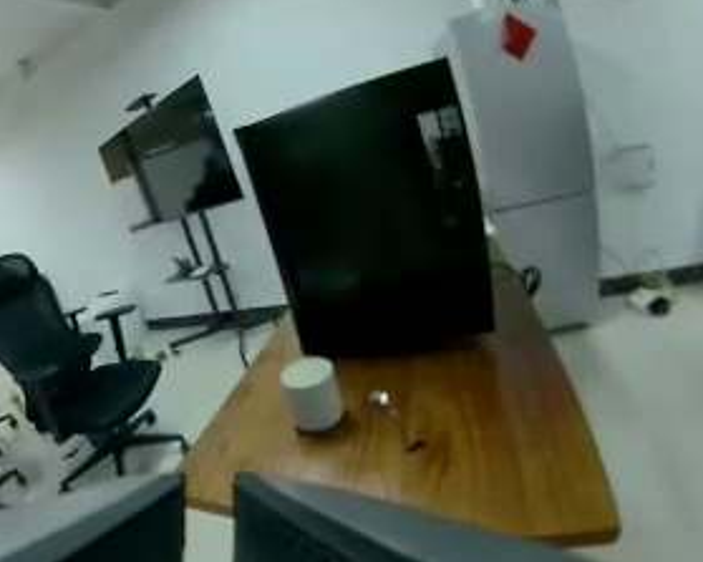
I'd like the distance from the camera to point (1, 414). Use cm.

200.0 cm

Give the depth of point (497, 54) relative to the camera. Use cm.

156.4 cm

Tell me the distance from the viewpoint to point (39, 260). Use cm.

306.2 cm

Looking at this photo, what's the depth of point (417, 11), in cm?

195.2 cm

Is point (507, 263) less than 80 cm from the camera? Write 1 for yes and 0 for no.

0

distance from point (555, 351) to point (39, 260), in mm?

4295 mm

